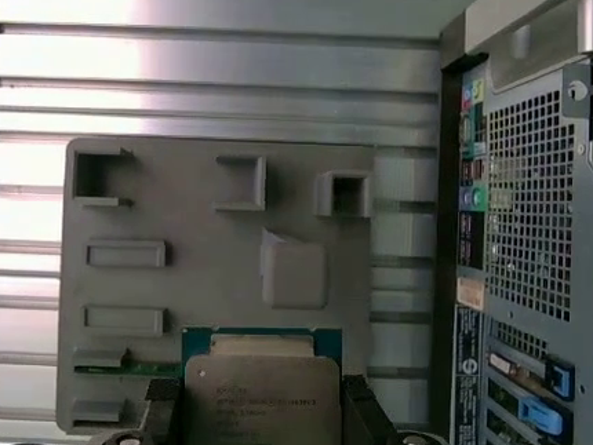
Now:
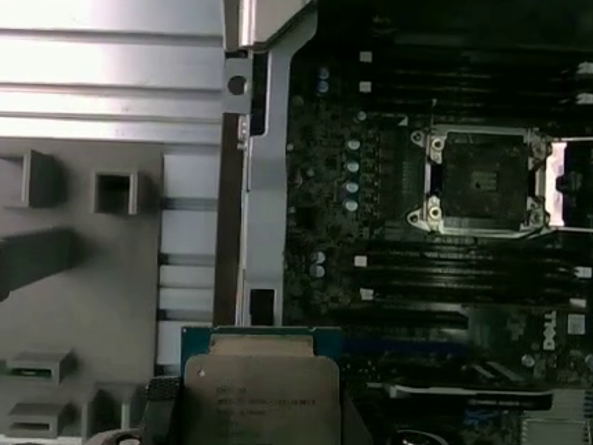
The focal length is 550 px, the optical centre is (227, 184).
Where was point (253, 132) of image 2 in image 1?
[592, 137]
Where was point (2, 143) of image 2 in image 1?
[219, 146]
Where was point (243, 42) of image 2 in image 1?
[586, 47]
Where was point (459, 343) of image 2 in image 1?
out of view
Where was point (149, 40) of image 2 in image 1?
[358, 43]
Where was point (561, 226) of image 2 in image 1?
out of view
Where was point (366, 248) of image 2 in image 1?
hidden
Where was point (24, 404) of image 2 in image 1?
hidden
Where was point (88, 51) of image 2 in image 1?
[296, 53]
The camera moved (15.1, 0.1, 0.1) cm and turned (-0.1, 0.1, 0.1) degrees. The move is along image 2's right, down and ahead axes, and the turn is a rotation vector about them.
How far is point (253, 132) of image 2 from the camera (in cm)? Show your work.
Same point in image 1: (592, 137)
Lens distortion: small
With the camera's turn undone = (592, 137) rotated by (0.1, -0.1, -0.1) degrees = (591, 135)
Disparity in x = 591 − 253 = 338 px
Pixels from centre = 591 − 227 = 364 px
Depth = (focal length × move right − pixels from centre × move ahead) / disparity = (550 × 15.1 − 364 × 0.1) / 338 = (8305 − 36.4) / 338 = 8268.6 / 338 = 24.5 cm
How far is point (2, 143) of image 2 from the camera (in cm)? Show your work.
Same point in image 1: (219, 146)
Lens distortion: small
With the camera's turn undone = (219, 146) rotated by (0.1, -0.1, -0.1) degrees = (218, 145)
Disparity in x = 218 − 2 = 216 px
Pixels from centre = 218 − 227 = -9 px
Depth = (focal length × move right − pixels from centre × move ahead) / disparity = (550 × 15.1 − (-9) × 0.1) / 216 = (8305 − (-0.9)) / 216 = 8305.9 / 216 = 38.5 cm
